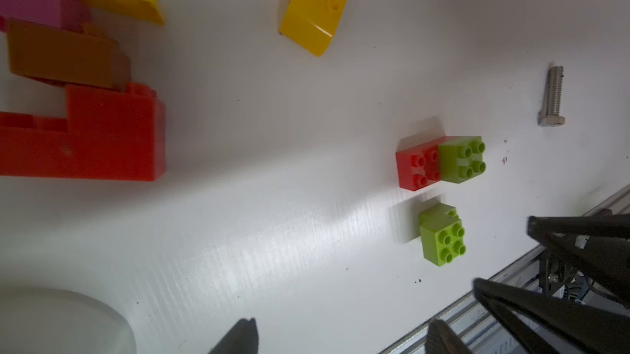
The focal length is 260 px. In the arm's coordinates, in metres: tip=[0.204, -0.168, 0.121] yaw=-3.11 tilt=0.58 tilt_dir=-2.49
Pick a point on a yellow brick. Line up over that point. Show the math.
Yellow brick: pixel (317, 2)
Spot straight below the gripper: (274, 241)
Gap right in the picture: about 0.027 m
Gap up in the picture: about 0.147 m
Picture right, in the arm's axes = (cos(yaw), sin(yaw)) = (cos(-3.11), sin(-3.11)) = (-1.000, -0.032)
Picture up, in the arm's axes = (-sin(yaw), cos(yaw)) = (0.032, -1.000)
Move = gap right * picture right + gap up * picture up = 0.027 * (-1.000, -0.032) + 0.147 * (0.032, -1.000) = (-0.022, -0.148) m
New position = tip + move = (0.204, -0.168) + (-0.022, -0.148) = (0.182, -0.316) m
Length of the move = sqrt((-0.022)^2 + (-0.148)^2) = 0.150 m
Already lined up (within 0.02 m)? 0.150 >= 0.02, so no
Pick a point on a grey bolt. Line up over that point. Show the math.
Grey bolt: pixel (552, 95)
Spot straight below the gripper: (274, 241)
Gap right in the picture: about 0.325 m
Gap up in the picture: about 0.120 m
Picture right, in the arm's axes = (cos(yaw), sin(yaw)) = (cos(-3.11), sin(-3.11)) = (-1.000, -0.032)
Picture up, in the arm's axes = (-sin(yaw), cos(yaw)) = (0.032, -1.000)
Move = gap right * picture right + gap up * picture up = 0.325 * (-1.000, -0.032) + 0.120 * (0.032, -1.000) = (-0.321, -0.130) m
New position = tip + move = (0.204, -0.168) + (-0.321, -0.130) = (-0.117, -0.298) m
Length of the move = sqrt((-0.321)^2 + (-0.130)^2) = 0.346 m
Already lined up (within 0.02 m)? 0.346 >= 0.02, so no
